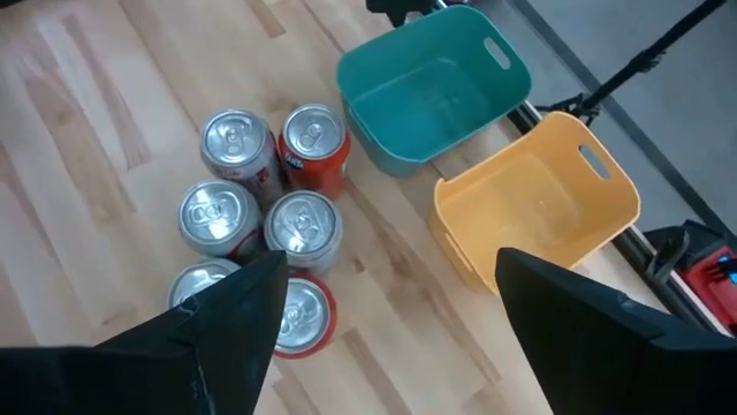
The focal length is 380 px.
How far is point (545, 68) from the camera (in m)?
1.589
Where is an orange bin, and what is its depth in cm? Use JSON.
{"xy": [546, 201], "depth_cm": 46.1}
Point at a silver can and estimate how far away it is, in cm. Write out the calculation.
Pixel: (303, 225)
Edge pixels: (275, 204), (336, 255)
Span in the image = √((336 - 275)² + (255 - 204)²) = 80 px
True span ≈ 6.5 cm
Distance = focal length · true span / span in the image = 380 · 6.5 / 80 = 30.9 cm
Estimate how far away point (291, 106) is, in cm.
46.8
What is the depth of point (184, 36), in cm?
48.0
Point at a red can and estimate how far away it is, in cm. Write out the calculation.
Pixel: (313, 144)
Edge pixels: (277, 144), (348, 155)
Span in the image = √((348 - 277)² + (155 - 144)²) = 72 px
True span ≈ 6.2 cm
Distance = focal length · true span / span in the image = 380 · 6.2 / 72 = 32.7 cm
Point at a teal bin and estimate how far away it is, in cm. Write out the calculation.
Pixel: (433, 80)
Edge pixels: (395, 29), (464, 139)
Span in the image = √((464 - 395)² + (139 - 29)²) = 130 px
True span ≈ 15.7 cm
Distance = focal length · true span / span in the image = 380 · 15.7 / 130 = 45.9 cm
